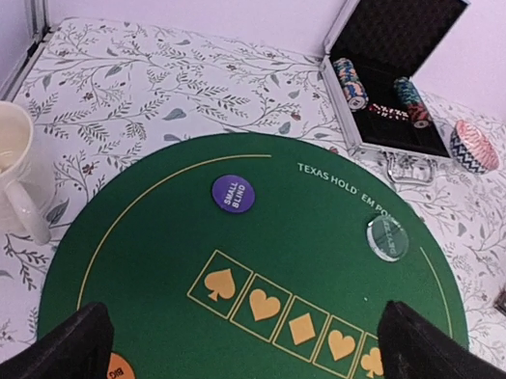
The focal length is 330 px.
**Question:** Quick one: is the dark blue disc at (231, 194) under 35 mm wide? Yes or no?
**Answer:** no

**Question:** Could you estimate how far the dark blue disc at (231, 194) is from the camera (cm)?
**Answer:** approximately 35.2 cm

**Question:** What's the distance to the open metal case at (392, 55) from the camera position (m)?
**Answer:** approximately 0.551 m

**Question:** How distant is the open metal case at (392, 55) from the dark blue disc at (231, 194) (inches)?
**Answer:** approximately 16.5 in

